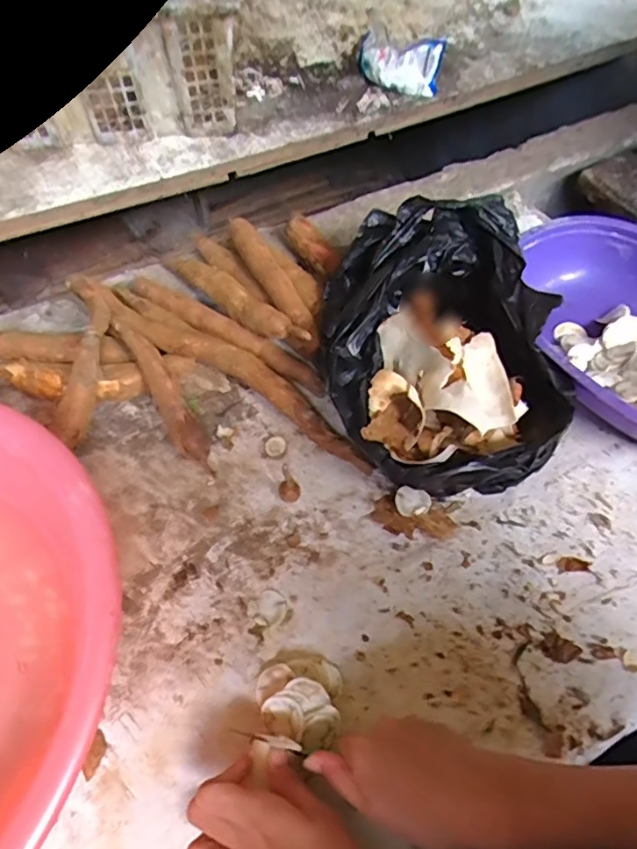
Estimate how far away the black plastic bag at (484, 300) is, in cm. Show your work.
Endpoints: (444, 200), (444, 498)
Real size: about 27.9 cm
Apparent size = 498 - 200 = 298 px
Focal length: about 590 px
Depth = focal length * real size / apparent size = 590 * 27.9 / 298 = 55.2 cm
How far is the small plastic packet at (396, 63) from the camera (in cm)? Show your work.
Endpoints: (358, 61), (440, 69)
Real size: about 11.8 cm
Apparent size = sqrt((440 - 358)^2 + (69 - 61)^2) = 82 px
Depth = focal length * real size / apparent size = 590 * 11.8 / 82 = 84.9 cm
